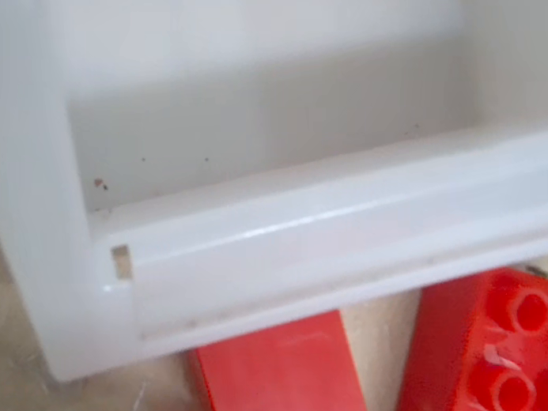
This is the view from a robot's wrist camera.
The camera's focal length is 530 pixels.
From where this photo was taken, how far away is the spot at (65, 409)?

11cm

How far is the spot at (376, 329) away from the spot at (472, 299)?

2cm

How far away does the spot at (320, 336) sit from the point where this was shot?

12cm

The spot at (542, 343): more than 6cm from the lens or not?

yes

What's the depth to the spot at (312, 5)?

13cm

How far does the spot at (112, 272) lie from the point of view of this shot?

7cm

